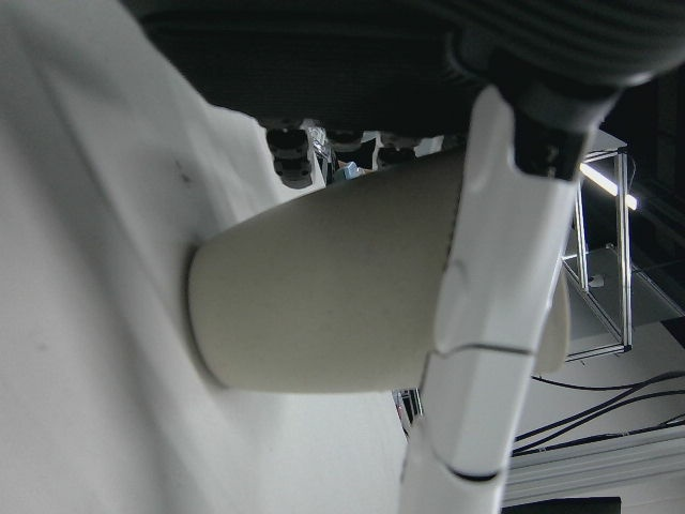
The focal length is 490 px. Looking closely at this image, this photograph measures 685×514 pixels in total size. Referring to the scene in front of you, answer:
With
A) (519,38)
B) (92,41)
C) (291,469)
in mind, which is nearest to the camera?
(519,38)

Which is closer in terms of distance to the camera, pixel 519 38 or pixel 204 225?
pixel 519 38

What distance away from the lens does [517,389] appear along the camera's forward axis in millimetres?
84

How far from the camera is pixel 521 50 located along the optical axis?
0.204 ft

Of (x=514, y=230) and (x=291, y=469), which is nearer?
(x=514, y=230)

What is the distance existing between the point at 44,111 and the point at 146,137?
1.79 inches

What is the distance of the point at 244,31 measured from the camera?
7.7cm

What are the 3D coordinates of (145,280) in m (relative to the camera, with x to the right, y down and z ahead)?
(-0.055, 0.007, 0.137)

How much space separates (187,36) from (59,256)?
2.27 inches

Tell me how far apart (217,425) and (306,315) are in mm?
59

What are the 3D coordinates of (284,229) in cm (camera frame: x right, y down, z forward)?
(-1.6, -0.7, 13.3)

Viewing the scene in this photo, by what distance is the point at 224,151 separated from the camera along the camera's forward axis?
0.226 m

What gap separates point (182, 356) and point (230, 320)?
0.020 m

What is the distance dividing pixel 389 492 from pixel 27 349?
41.5 centimetres

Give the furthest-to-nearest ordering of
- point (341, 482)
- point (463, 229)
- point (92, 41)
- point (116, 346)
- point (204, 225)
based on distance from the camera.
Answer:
point (341, 482)
point (204, 225)
point (92, 41)
point (116, 346)
point (463, 229)

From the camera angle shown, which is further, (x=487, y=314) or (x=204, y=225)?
(x=204, y=225)

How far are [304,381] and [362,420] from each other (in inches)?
10.90

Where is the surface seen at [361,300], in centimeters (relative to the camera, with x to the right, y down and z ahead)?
(0.4, 1.1, 12.0)

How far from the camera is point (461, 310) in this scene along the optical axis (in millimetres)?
82

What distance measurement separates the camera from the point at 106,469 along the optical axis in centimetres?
10.5

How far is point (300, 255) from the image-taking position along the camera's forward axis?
0.127m

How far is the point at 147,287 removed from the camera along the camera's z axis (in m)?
0.137

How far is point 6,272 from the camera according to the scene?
92mm
